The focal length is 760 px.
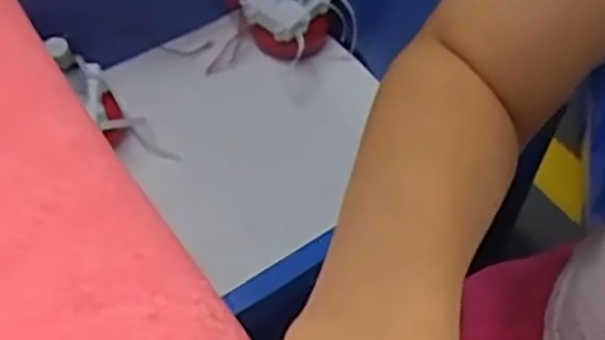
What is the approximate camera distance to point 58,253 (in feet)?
1.022

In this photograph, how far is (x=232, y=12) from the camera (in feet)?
2.838

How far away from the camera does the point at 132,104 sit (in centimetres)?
78.3

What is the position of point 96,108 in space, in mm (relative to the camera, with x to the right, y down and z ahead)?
(-196, -58, 748)

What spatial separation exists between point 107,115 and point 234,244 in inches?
7.06

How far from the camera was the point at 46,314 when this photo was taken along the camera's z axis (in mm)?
297

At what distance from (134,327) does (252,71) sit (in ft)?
1.909

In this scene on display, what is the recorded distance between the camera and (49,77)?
1.222ft

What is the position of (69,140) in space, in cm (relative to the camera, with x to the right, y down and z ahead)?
(-10.2, -1.3, 34.3)

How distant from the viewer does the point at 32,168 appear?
13.37 inches

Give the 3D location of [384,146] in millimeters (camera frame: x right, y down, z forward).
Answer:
(32, -9, 297)

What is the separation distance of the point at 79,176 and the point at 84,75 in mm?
440

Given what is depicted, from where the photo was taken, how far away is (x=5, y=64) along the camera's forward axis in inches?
14.98

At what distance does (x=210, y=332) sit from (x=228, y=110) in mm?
553

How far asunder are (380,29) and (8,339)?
2.130ft

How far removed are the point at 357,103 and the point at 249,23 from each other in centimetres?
14.6

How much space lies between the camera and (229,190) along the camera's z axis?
800 millimetres

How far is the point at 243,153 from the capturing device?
0.815 meters
